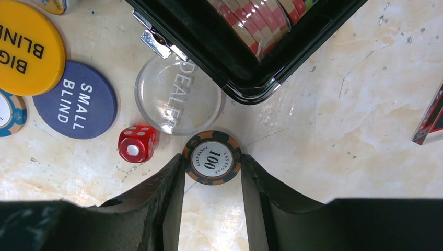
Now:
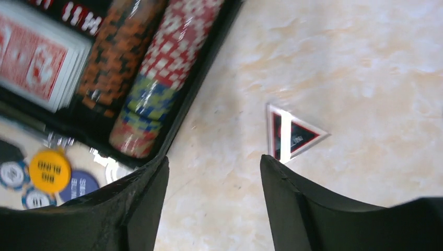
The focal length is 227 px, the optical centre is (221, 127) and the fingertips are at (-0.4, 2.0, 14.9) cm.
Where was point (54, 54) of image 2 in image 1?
out of view
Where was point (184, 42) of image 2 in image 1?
out of view
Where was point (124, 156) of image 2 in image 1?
[230, 43]
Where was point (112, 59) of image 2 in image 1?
out of view
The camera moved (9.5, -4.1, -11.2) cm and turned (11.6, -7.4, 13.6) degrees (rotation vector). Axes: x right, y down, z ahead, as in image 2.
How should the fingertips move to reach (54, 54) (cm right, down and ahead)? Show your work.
In image 1: out of view, so can't triangulate
Estimated depth ≈ 20.1 cm
Right of the camera ≈ -15.1 cm
Down from the camera ≈ -6.6 cm
From the fingertips = (right, down, depth) − fingertips = (-15.1, -6.6, 20.1) − (-0.4, 2.0, 14.9) = (-14.7, -8.6, 5.2) cm
If I closed now, would that point be between the fingertips? no
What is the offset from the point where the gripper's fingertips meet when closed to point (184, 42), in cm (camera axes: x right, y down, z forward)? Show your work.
In image 1: out of view, so can't triangulate
Estimated depth ≈ 17.9 cm
Right of the camera = (x − centre x) × depth / focal length = (184 − 221) × 17.9 / 227 = -2.9 cm
Down from the camera = (y − centre y) × depth / focal length = (42 − 127) × 17.9 / 227 = -6.7 cm
From the fingertips = (right, down, depth) − fingertips = (-2.9, -6.7, 17.9) − (-0.4, 2.0, 14.9) = (-2.5, -8.7, 3.0) cm
If I closed now, would that point be between the fingertips? no
